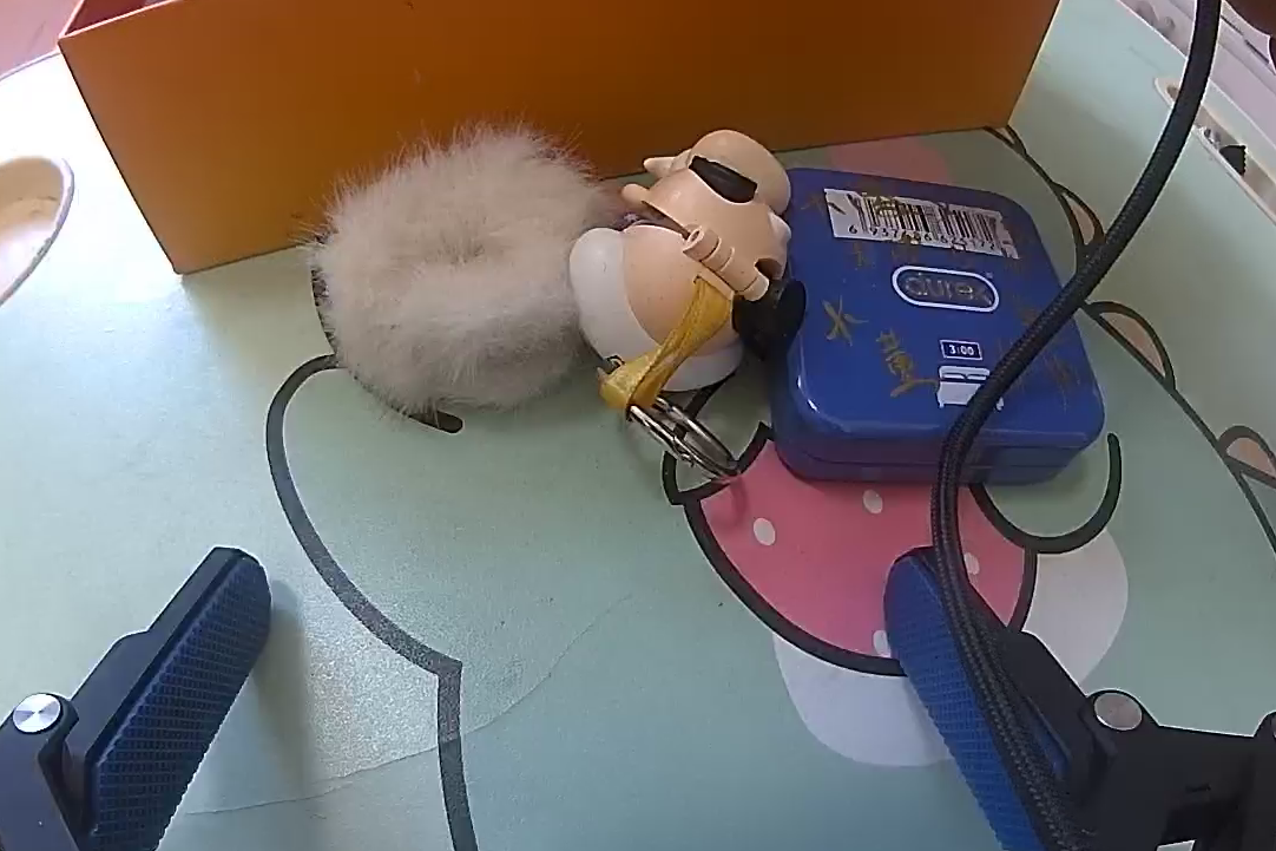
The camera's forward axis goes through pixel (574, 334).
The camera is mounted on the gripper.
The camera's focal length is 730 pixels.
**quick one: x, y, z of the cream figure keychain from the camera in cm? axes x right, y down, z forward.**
1.6, -1.1, 11.3

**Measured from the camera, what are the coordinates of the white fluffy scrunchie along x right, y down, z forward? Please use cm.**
-2.4, -1.1, 11.9

